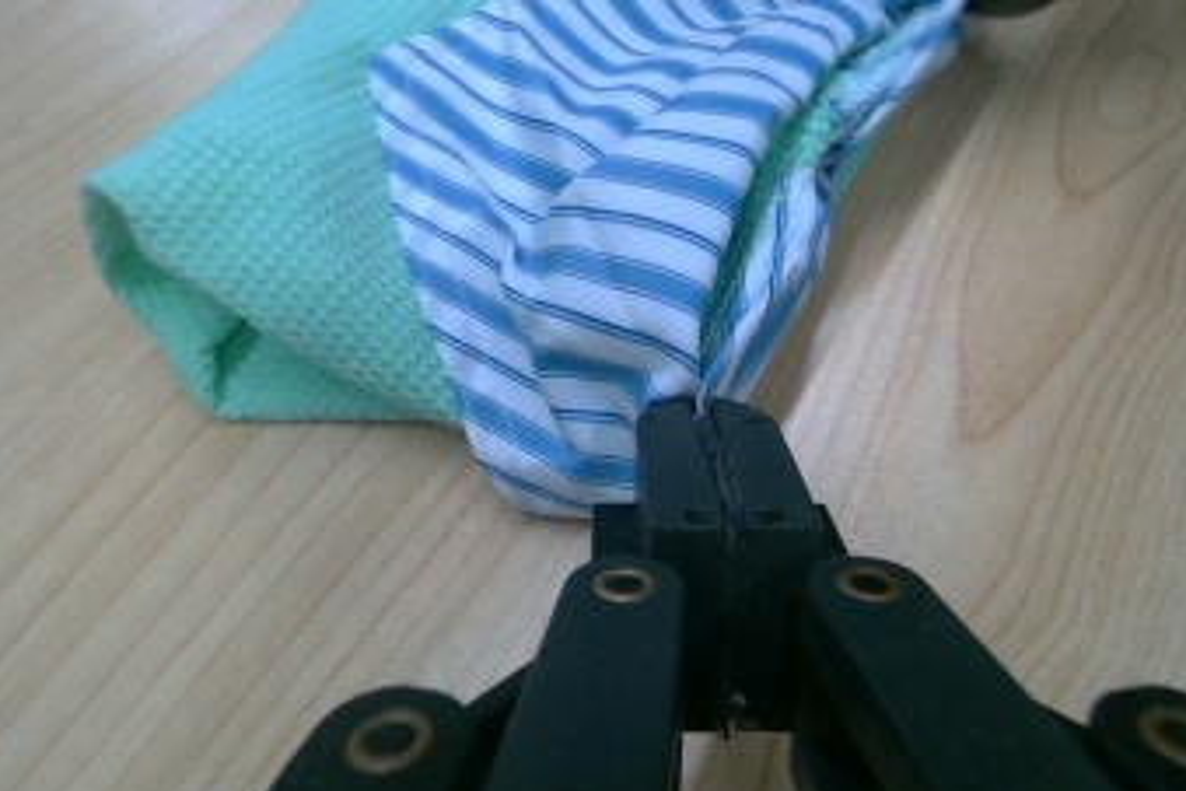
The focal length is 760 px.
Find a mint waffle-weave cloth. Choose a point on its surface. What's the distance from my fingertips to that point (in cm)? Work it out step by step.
Where the fingertips would meet: at (687, 433), depth ≈ 11.2 cm
Mint waffle-weave cloth: at (278, 264), depth ≈ 12.5 cm
Ahead = object depth − fingertip depth = 12.5 − 11.2 = 1.3 cm
Right of the fingertips ≈ -6.6 cm
Down from the fingertips ≈ -2.8 cm
Distance = √(ahead² + right² + down²) = √(1.3² + (-6.6)² + (-2.8)²) = 7.3 cm
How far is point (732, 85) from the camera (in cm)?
11.0
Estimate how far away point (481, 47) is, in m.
0.146
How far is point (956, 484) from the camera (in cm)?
12.1
